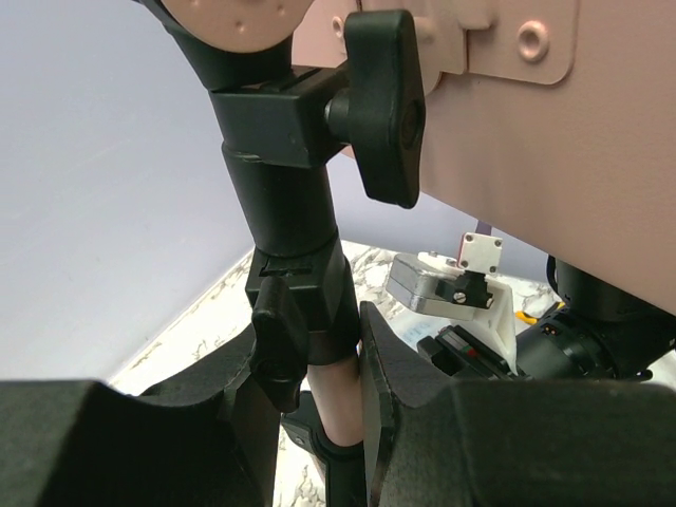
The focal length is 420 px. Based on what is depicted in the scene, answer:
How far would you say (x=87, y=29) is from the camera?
20.89 inches

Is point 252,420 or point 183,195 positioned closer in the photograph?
point 252,420

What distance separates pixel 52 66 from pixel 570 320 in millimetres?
624

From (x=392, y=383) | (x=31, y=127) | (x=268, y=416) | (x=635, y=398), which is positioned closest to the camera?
(x=635, y=398)

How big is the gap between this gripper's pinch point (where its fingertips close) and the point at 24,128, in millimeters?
543

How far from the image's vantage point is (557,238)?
105 mm

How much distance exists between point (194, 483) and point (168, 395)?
0.016 meters

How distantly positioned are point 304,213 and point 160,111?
641mm

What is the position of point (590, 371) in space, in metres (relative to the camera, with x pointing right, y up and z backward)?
(0.144, -0.065, -0.237)

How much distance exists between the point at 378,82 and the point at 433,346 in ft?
0.682

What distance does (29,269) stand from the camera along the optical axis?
0.530 meters

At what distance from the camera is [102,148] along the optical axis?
1.896 feet

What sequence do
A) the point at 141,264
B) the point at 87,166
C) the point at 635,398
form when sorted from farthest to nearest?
the point at 141,264
the point at 87,166
the point at 635,398

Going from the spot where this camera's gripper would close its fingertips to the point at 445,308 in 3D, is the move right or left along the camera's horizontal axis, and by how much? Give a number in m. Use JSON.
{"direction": "right", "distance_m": 0.061}

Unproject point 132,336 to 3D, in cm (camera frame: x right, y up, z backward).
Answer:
(-34.4, -12.8, -67.6)

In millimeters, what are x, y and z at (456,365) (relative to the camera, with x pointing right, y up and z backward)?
(68, -64, -245)

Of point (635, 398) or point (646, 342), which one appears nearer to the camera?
point (635, 398)

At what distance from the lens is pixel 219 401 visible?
6.5 centimetres

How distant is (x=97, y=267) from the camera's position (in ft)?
1.986

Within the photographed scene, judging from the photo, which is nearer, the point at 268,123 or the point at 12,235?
the point at 268,123

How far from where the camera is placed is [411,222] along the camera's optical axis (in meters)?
0.750

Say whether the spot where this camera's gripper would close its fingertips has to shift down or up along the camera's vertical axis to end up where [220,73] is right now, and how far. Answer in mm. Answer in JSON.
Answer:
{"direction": "up", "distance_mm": 56}

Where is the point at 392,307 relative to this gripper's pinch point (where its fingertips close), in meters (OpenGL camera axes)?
(0.088, -0.060, -0.514)

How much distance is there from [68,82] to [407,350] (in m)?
0.615

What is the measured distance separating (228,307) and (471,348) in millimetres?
560

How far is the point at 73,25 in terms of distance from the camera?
51.7 centimetres

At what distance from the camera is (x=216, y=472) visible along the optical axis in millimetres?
61
